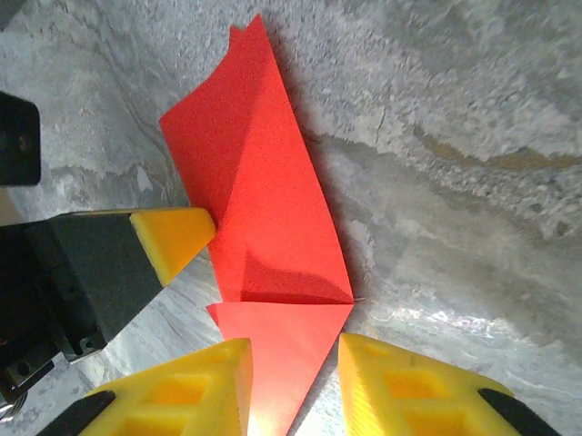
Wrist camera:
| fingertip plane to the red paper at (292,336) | 5.2 cm. |
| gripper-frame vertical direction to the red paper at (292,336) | Down. |
